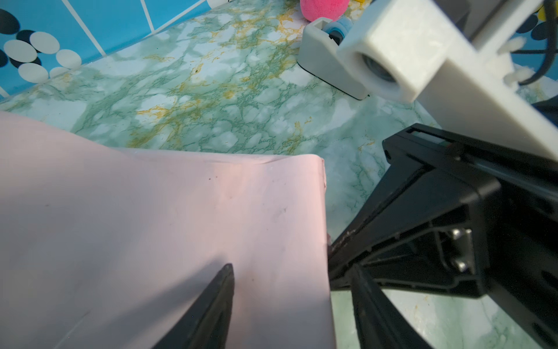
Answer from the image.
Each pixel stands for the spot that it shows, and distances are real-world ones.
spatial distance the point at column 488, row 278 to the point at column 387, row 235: 5.0 centimeters
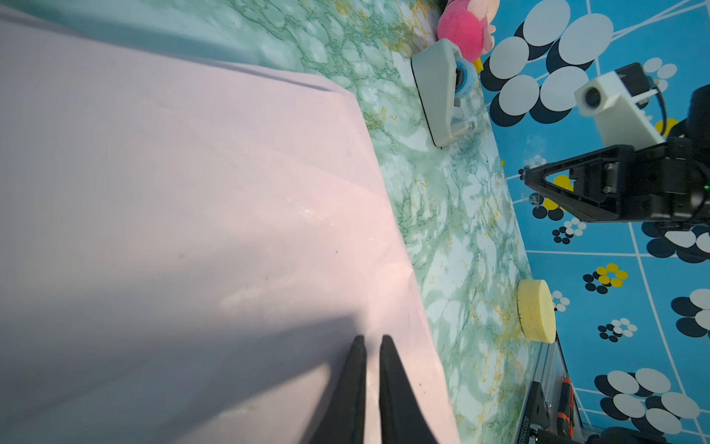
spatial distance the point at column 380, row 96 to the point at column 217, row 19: 15.3 centimeters
